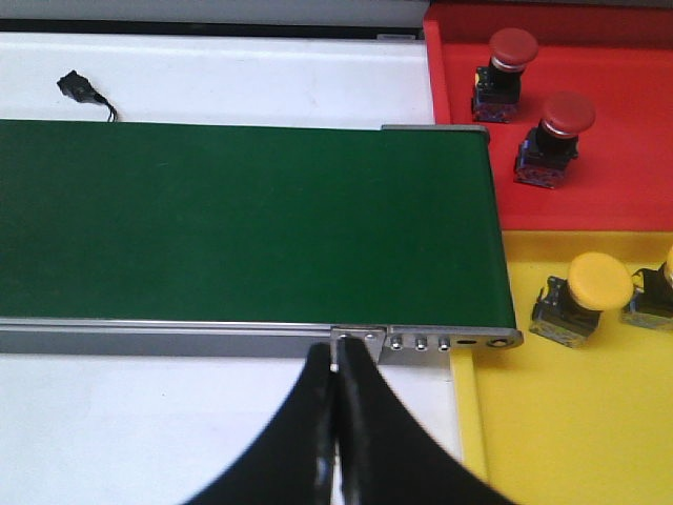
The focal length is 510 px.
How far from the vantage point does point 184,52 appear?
1.644 ft

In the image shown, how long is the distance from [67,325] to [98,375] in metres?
0.063

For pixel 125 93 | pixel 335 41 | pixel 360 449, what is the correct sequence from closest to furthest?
pixel 360 449 < pixel 125 93 < pixel 335 41

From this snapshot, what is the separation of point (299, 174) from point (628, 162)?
11.33 inches

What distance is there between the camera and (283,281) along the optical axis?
31.4 cm

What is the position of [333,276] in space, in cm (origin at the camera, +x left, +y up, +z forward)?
(0.4, -2.1, 31.6)

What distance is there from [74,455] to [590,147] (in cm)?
45.8

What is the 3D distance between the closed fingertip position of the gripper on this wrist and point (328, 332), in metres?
0.187

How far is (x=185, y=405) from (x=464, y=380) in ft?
0.603

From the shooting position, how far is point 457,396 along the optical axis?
1.068 ft

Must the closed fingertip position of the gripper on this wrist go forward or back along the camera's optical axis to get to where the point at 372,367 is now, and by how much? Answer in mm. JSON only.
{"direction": "back", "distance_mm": 18}

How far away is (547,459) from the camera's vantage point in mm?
326

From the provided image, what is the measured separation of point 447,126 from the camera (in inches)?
14.60

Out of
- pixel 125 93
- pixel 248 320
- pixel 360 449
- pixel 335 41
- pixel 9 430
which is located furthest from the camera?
pixel 335 41

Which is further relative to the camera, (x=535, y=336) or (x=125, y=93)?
(x=125, y=93)

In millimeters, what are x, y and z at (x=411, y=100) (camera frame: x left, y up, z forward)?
(-66, 130, 478)

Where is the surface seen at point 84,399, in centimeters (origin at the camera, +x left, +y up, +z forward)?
(17.0, -10.5, 34.6)

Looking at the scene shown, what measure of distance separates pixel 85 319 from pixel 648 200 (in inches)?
16.71

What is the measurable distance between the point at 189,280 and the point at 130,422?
10.8 centimetres

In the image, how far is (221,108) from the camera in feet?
1.535

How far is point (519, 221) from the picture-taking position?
379 mm

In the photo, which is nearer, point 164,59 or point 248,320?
point 248,320

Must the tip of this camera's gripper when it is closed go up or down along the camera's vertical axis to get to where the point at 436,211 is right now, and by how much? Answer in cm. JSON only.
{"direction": "up", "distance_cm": 5.1}

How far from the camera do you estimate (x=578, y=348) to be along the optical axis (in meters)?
0.362

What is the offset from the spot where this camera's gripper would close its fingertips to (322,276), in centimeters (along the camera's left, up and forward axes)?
(1.1, 1.0, 19.9)

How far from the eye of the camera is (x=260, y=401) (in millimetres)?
347

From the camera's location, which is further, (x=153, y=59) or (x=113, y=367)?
(x=153, y=59)
